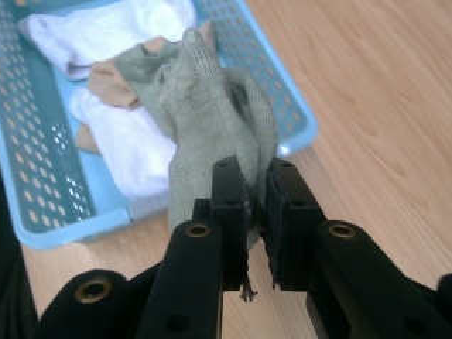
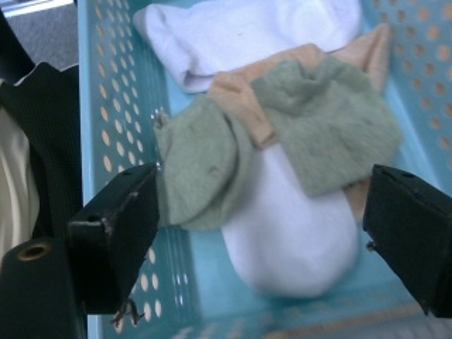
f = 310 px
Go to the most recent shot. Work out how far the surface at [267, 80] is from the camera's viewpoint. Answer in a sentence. The camera is separated from the surface at [267, 80] by 17.4 cm.
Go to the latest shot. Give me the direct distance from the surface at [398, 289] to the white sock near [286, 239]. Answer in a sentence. Measured point to point, the surface at [398, 289] and the white sock near [286, 239] are 7.2 cm apart.
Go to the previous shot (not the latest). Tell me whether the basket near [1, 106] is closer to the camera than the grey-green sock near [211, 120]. no
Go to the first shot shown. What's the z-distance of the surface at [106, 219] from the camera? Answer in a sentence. Looking through the camera, the surface at [106, 219] is about 18.7 cm away.
